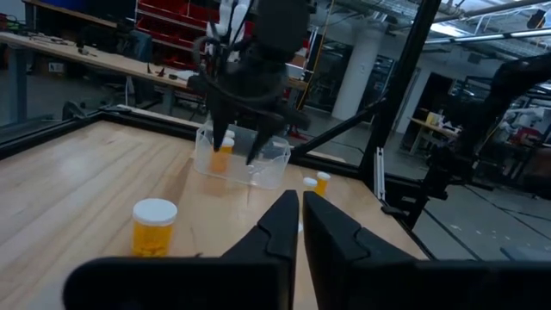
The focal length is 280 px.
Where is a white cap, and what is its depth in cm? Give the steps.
Position in the image: (156, 211)
Opposite edges: (133, 212), (176, 212)
Apparent span = 176 − 133 = 43 px
Real span ≈ 4.2 cm
Distance from the camera = focal length × real span ÷ apparent span = 280 × 4.2 ÷ 43 = 27.3 cm
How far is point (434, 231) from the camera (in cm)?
271.5
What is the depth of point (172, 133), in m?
0.73
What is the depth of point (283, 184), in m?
0.63
